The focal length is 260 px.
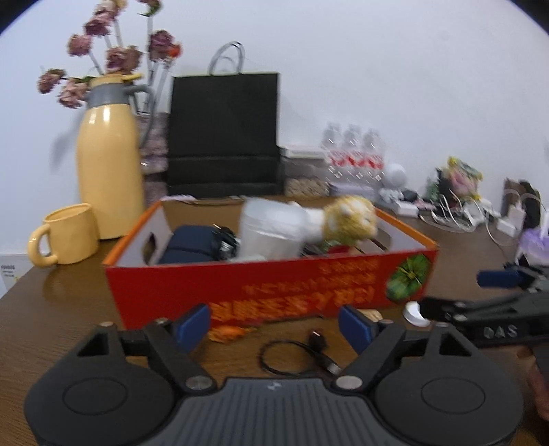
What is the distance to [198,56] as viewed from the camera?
0.509 m

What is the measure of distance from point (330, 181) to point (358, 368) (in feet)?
2.063

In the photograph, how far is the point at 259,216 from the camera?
0.239 metres

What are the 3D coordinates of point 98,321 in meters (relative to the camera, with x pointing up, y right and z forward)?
(-0.076, -0.180, 0.207)

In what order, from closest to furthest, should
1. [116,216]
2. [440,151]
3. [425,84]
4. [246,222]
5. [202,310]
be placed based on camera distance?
[202,310]
[246,222]
[116,216]
[425,84]
[440,151]

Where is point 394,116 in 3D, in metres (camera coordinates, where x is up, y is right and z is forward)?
(0.397, 0.361, 0.638)

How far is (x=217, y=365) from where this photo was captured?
180mm

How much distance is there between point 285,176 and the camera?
1.885 feet

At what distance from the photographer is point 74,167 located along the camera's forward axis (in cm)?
56.3

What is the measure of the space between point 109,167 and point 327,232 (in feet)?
1.223

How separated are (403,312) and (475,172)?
0.859 metres

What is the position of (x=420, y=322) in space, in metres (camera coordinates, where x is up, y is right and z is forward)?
(-0.076, 0.147, 0.221)

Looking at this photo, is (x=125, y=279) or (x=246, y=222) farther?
(x=246, y=222)

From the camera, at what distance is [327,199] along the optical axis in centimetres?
42.4

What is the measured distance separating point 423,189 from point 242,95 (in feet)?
2.134

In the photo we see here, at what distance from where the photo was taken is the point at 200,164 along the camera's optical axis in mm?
532

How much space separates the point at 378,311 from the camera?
0.246 meters

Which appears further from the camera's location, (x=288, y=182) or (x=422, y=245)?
(x=288, y=182)

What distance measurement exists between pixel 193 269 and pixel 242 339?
75 mm

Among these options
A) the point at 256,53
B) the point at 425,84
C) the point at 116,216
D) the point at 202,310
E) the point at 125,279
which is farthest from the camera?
the point at 425,84

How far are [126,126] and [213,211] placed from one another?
23.4 centimetres

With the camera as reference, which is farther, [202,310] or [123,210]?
[123,210]

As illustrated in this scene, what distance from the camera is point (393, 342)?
3.12 inches
